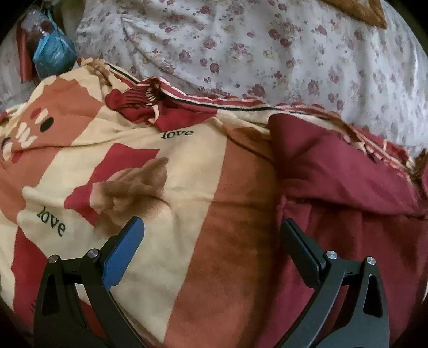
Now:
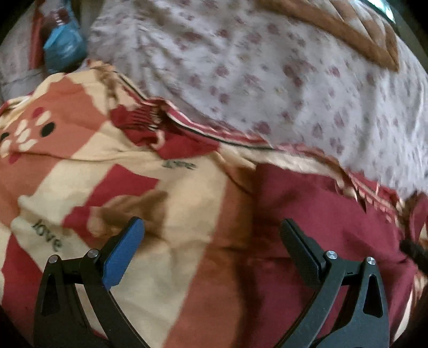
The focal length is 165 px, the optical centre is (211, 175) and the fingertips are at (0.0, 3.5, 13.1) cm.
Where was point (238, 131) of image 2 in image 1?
[233, 96]
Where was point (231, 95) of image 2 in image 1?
[222, 64]
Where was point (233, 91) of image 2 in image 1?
[223, 60]
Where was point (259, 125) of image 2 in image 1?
[254, 88]
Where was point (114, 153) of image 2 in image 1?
[113, 134]
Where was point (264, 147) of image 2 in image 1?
[262, 107]
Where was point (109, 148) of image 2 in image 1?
[107, 130]
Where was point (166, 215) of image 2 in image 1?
[167, 178]
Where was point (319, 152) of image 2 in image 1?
[319, 108]
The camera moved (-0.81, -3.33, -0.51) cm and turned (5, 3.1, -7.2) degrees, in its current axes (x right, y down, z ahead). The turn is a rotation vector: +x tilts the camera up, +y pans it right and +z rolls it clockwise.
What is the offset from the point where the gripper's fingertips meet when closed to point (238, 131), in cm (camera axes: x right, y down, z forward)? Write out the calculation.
In image 1: (233, 96)
Lens distortion: too large to triangulate
Estimated depth ≈ 30.2 cm
Right of the camera ≈ 5.1 cm
Down from the camera ≈ -8.2 cm
From the fingertips = (right, down, depth) - fingertips = (5.1, -8.2, 30.2) - (0.0, 3.5, 13.1) = (5.1, -11.7, 17.1) cm
Between the fingers? no
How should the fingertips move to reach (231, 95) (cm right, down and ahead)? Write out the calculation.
In image 1: (222, 64)
Lens distortion: too large to triangulate
Estimated depth ≈ 28.6 cm
Right of the camera ≈ 3.7 cm
Down from the camera ≈ -15.2 cm
From the fingertips = (right, down, depth) - fingertips = (3.7, -15.2, 28.6) - (0.0, 3.5, 13.1) = (3.7, -18.7, 15.5) cm
Between the fingers? no
